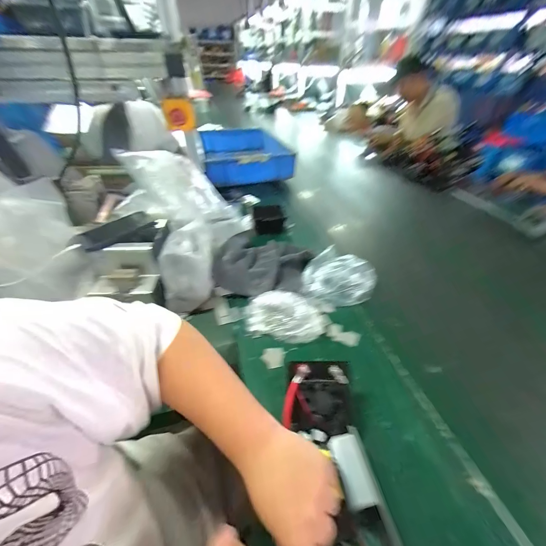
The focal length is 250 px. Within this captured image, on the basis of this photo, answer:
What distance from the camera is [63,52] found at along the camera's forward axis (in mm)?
460

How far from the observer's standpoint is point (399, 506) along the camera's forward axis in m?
0.336

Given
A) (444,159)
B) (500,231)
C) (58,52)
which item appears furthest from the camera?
(444,159)

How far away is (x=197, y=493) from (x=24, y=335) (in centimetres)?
38.0

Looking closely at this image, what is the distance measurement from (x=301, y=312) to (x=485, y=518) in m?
0.372

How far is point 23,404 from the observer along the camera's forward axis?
0.169m

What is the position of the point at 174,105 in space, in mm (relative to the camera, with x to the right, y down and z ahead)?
(-242, -415, 620)

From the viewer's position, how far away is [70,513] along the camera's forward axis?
6.97 inches

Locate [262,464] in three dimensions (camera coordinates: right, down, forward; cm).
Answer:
(-1.1, 19.9, 26.1)

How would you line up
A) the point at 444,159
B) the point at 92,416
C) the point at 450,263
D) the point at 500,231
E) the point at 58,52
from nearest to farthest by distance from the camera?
1. the point at 92,416
2. the point at 58,52
3. the point at 500,231
4. the point at 450,263
5. the point at 444,159

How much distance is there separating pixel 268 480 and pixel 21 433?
0.688ft

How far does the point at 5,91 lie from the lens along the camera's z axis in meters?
0.508

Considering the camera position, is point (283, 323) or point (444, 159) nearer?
point (283, 323)

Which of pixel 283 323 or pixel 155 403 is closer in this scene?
pixel 155 403

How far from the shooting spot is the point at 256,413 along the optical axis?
296 mm

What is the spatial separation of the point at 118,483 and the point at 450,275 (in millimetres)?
1306

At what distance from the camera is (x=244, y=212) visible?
847 mm

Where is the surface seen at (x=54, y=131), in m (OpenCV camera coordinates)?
(-1.423, -0.925, 1.637)

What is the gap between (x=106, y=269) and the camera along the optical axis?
532 millimetres

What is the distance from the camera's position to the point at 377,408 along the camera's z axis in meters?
0.411

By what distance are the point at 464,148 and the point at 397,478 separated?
152.6 cm

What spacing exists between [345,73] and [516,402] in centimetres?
263.9
